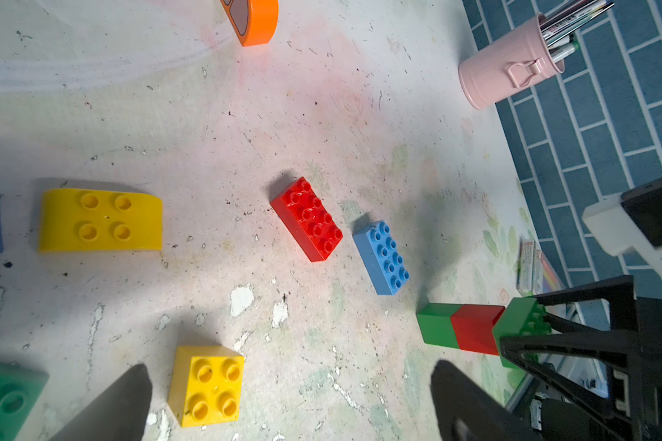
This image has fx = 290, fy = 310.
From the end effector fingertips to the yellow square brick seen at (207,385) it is 8 cm.
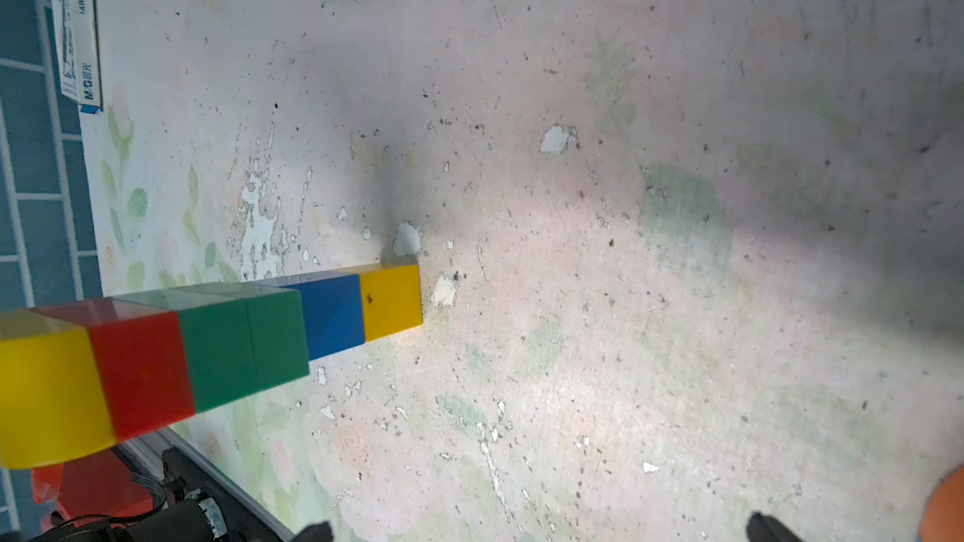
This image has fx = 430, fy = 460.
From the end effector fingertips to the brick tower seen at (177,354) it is 12 cm.
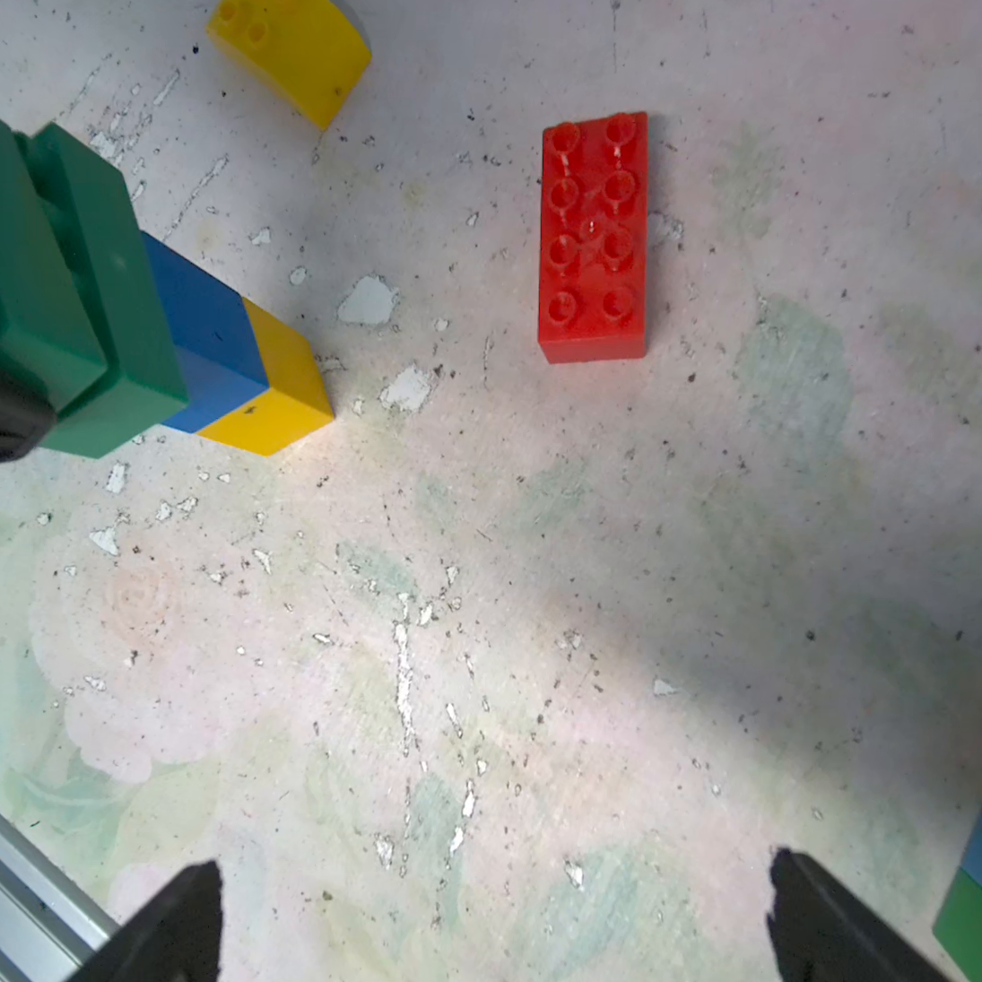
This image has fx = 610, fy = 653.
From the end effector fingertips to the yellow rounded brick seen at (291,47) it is 25 cm.
